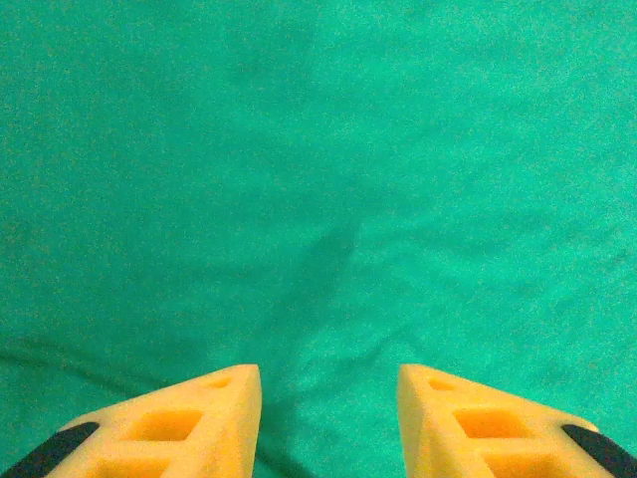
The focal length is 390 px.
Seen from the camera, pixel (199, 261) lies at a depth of 4.8 inches.
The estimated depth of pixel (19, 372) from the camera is 4.2 inches.
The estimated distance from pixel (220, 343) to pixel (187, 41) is 3.9 inches.
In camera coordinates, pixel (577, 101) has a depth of 6.9 inches.
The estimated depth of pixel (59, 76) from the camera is 4.6 inches.
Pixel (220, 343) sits 4.8 inches from the camera.
